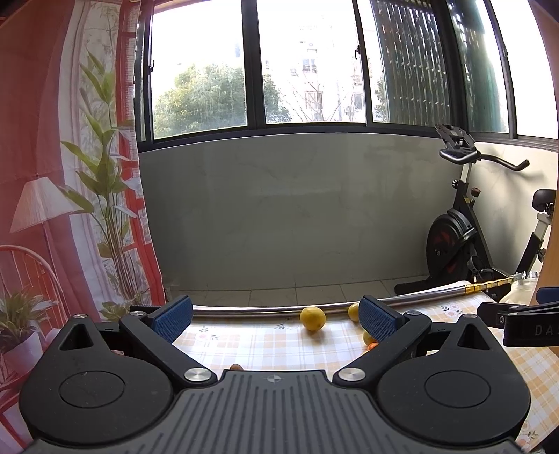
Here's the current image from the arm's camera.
> Can you tell if the point at <314, 113> is more than 1 metre away from the camera?
yes
> Please report the distance between the lens and the point at <189, 100>.
1.52 metres
> Between the point at <292, 110> and the point at <289, 288>, what's the distance?
1.16 metres
> From the camera's point of view, is the point at <90, 95> or the point at <289, 288> farther away?
the point at <289, 288>
> What's the distance to the point at <421, 334> from the camera position?
0.08 metres
